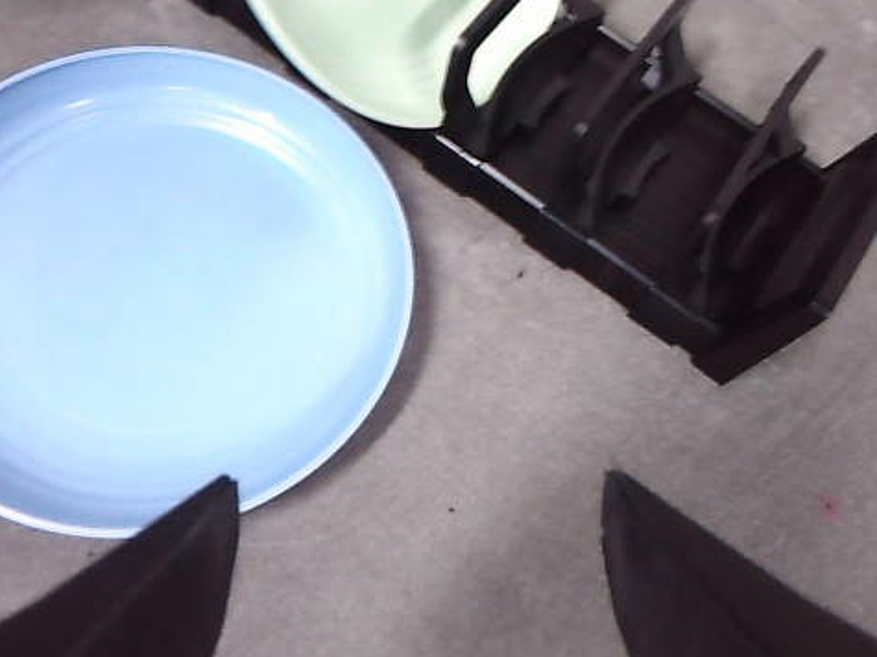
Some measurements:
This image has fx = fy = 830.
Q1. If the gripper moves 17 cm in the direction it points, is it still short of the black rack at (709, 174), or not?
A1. Yes

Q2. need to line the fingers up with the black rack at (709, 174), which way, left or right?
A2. Right

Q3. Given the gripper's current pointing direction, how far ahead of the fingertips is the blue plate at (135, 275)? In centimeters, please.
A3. 21.0 cm

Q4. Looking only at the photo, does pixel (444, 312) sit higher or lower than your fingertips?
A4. Higher

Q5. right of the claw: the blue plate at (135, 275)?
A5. No

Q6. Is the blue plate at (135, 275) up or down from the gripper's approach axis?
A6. Down

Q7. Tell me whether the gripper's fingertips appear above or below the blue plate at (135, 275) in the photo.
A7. Below

